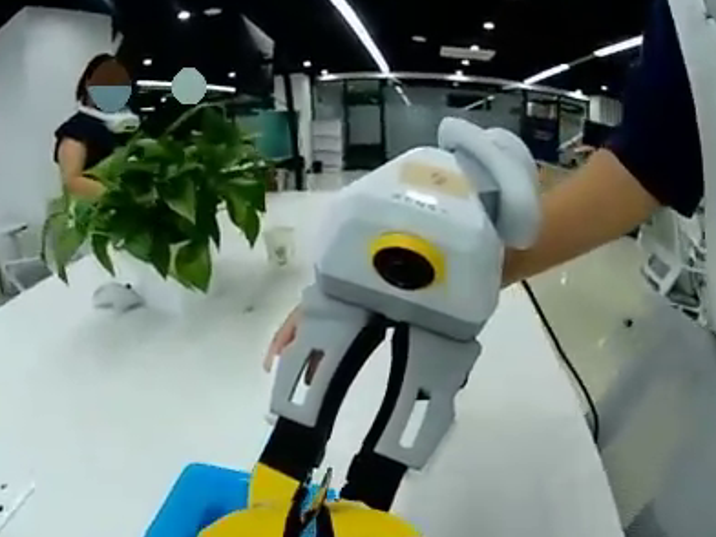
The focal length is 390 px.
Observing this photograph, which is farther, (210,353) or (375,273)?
(210,353)

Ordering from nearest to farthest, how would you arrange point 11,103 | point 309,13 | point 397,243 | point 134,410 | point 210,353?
1. point 397,243
2. point 134,410
3. point 210,353
4. point 11,103
5. point 309,13

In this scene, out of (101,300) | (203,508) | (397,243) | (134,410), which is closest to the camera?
(397,243)

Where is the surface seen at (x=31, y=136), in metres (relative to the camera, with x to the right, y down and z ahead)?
(-2.579, -1.252, 2.204)

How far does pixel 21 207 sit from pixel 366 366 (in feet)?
10.856

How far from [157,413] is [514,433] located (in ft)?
1.317

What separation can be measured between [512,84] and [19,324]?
6.624 m

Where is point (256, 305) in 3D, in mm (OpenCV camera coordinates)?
(-173, 62, 642)

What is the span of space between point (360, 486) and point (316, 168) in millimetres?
6551

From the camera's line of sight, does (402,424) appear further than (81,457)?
No

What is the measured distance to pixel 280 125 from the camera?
1.719m

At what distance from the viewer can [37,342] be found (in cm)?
51.1

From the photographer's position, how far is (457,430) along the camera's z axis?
0.369 meters

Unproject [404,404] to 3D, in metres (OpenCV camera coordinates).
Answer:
(0.020, 0.056, 0.154)

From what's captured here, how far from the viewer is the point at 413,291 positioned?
0.489 ft

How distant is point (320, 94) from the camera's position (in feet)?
19.619

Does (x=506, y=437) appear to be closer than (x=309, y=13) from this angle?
Yes

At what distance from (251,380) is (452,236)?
1.263ft

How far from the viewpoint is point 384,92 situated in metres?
5.836

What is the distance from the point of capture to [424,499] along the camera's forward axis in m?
0.288

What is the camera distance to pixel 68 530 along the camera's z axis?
20.8 cm

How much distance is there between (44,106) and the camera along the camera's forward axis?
7.342ft

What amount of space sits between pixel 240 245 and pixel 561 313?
88.22 inches
